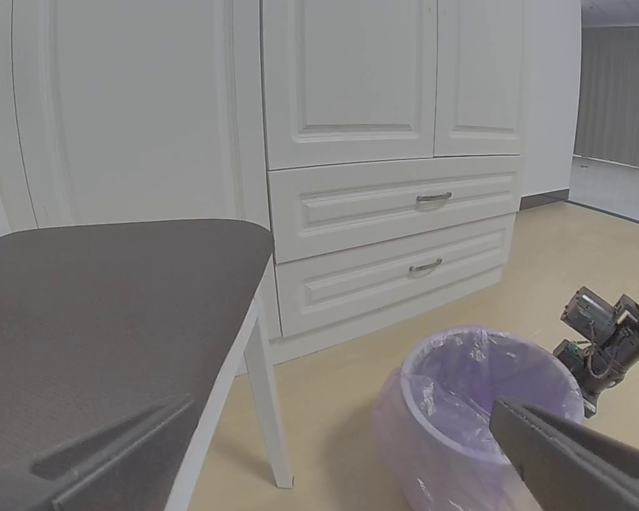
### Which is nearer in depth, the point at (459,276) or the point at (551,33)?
The point at (459,276).

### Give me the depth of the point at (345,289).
Approximately 29.3 in.

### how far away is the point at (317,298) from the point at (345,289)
Approximately 2.7 in.

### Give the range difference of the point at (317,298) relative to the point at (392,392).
Approximately 13.1 in.

